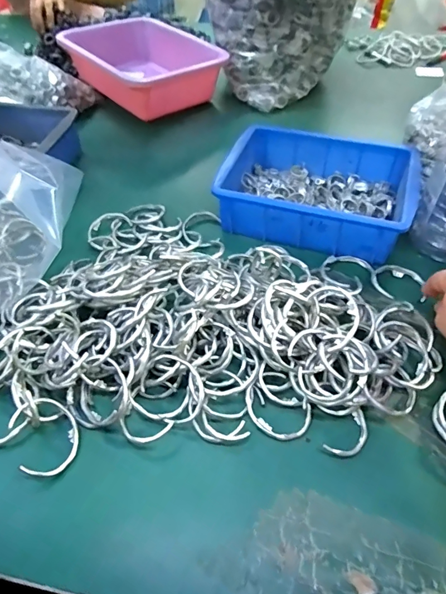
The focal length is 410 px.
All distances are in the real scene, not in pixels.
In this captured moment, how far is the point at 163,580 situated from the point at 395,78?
98.8 cm

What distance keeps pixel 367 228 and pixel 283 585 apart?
370 millimetres

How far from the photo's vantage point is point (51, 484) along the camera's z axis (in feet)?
1.174

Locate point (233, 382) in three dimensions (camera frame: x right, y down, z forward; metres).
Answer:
(0.010, 0.085, 0.404)

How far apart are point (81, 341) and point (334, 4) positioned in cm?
70.5

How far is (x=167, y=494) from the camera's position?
351 millimetres

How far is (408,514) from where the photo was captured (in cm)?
33.3

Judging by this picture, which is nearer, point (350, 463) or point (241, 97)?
point (350, 463)

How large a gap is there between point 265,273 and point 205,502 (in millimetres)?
256

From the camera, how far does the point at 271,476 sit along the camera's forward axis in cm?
35.3

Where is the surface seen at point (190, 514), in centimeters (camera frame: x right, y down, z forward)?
(-2.7, 18.0, 33.8)

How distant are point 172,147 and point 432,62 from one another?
60.6 centimetres

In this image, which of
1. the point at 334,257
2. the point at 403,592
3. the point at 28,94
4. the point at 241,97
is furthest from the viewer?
the point at 241,97

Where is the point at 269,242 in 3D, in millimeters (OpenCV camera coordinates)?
(62, -73, 545)

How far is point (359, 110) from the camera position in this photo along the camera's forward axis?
3.042 ft

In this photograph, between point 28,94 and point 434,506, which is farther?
point 28,94

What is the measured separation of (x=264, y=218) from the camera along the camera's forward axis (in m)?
0.525

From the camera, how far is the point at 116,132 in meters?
0.758

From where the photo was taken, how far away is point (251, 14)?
716 mm

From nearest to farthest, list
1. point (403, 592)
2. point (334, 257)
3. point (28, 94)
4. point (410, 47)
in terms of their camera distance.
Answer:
point (403, 592)
point (334, 257)
point (28, 94)
point (410, 47)

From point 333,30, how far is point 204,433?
0.734m

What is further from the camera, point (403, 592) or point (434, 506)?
point (434, 506)

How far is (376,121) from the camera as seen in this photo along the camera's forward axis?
92.3 cm
